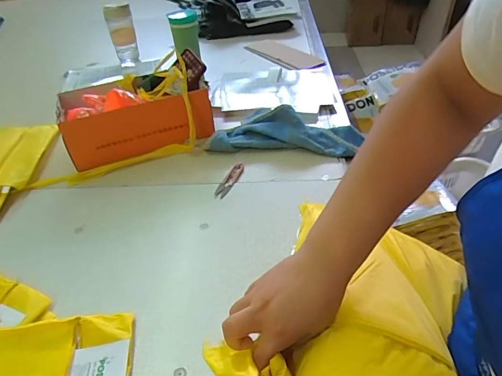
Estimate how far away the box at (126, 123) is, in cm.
81.0
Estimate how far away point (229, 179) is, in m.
0.704
